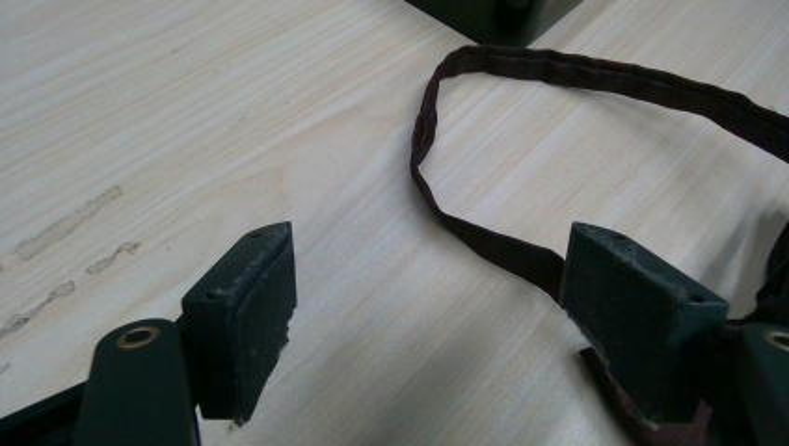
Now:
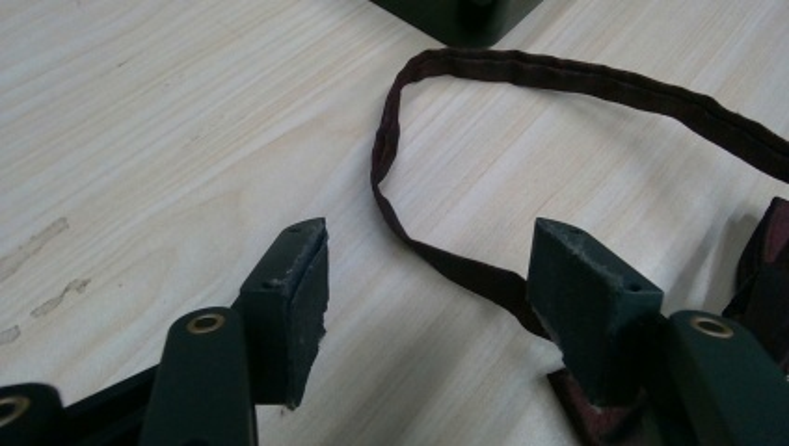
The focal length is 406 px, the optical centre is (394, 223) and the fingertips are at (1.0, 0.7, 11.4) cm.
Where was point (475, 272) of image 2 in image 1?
[510, 250]
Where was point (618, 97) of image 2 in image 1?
[649, 95]
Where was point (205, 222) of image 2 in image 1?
[250, 195]
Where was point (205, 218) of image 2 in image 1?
[250, 192]
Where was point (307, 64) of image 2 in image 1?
[349, 56]
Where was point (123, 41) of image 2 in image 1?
[177, 31]
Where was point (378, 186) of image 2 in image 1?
[417, 168]
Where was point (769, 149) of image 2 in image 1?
out of view
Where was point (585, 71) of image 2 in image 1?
[617, 70]
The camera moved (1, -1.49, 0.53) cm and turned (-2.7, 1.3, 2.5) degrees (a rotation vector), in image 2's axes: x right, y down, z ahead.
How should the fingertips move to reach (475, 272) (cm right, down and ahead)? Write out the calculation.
In image 1: (510, 250)
Lens distortion: small
With the camera's turn undone = (510, 250) rotated by (2.7, -1.3, -2.5) degrees = (501, 226)
Parallax in y = 226 - 272 = -46 px
Pixels from centre = 226 - 223 = 3 px
Depth = (focal length * move down - pixels from centre * move ahead) / parallax = (406 * (-1.49) - 3 * 0.53) / (-46) = (-604.94 - 1.59) / (-46) = -606.53 / (-46) = 13.2 cm
Right of the camera = (x - centre x) * depth / focal length = (475 - 394) * 13.2 / 406 = 2.6 cm
Down from the camera = (y - centre y) * depth / focal length = (272 - 223) * 13.2 / 406 = 1.6 cm
Offset = (right, down, depth) - fingertips = (2.6, 1.6, 13.2) - (1.0, 0.7, 11.4) = (1.6, 0.9, 1.8) cm
If I closed now, would that point be between the fingertips? no
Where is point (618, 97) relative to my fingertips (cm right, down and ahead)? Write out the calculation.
In image 1: (649, 95)
Lens distortion: small
With the camera's turn undone = (649, 95) rotated by (2.7, -1.3, -2.5) degrees = (634, 65)
Parallax in y = 65 - 97 = -32 px
Pixels from centre = 65 - 223 = -158 px
Depth = (focal length * move down - pixels from centre * move ahead) / parallax = (406 * (-1.49) - (-158) * 0.53) / (-32) = (-604.94 - (-83.74)) / (-32) = -521.2 / (-32) = 16.3 cm
Right of the camera = (x - centre x) * depth / focal length = (618 - 394) * 16.3 / 406 = 9.0 cm
Down from the camera = (y - centre y) * depth / focal length = (97 - 223) * 16.3 / 406 = -5.1 cm
Offset = (right, down, depth) - fingertips = (9.0, -5.1, 16.3) - (1.0, 0.7, 11.4) = (8.0, -5.8, 4.9) cm
If I closed now, would that point be between the fingertips? no
